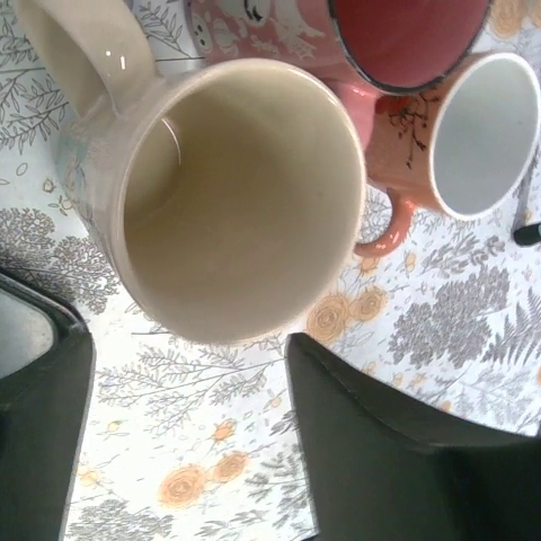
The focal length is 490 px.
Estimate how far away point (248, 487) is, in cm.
40.5
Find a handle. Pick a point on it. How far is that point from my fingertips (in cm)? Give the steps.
Where the fingertips would meet: pixel (192, 336), depth ≈ 14.9 cm
Handle: pixel (374, 248), depth ≈ 26.8 cm
Forward = object depth - fingertip depth = 26.8 - 14.9 = 11.9 cm
Right of the fingertips ≈ 9.9 cm
Down from the fingertips ≈ -3.4 cm
Distance = sqrt(forward^2 + right^2 + down^2) = sqrt(11.9^2 + 9.9^2 + (-3.4)^2) = 15.8 cm
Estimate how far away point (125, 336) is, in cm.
30.8
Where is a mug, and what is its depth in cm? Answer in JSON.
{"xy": [209, 157], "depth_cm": 23.9}
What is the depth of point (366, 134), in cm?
19.7
